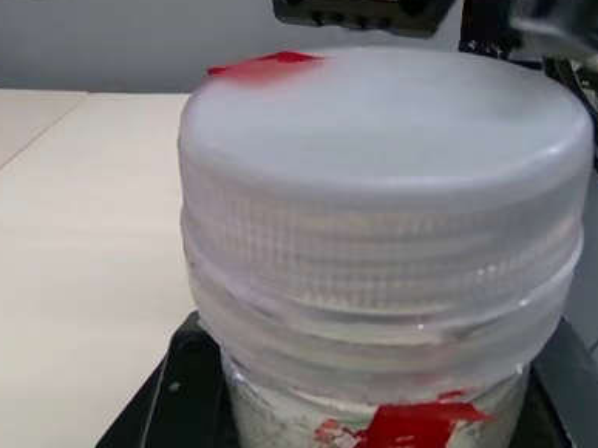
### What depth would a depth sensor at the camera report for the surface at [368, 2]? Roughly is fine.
10 centimetres

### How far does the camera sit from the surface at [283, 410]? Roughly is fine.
6 centimetres

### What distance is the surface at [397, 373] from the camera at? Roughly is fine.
5 centimetres

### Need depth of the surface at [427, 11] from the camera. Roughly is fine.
10 centimetres

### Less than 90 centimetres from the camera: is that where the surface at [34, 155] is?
yes

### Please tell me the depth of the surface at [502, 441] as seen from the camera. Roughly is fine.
6 centimetres

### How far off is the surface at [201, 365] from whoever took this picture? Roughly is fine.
7 centimetres

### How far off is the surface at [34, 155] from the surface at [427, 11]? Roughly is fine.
49 centimetres

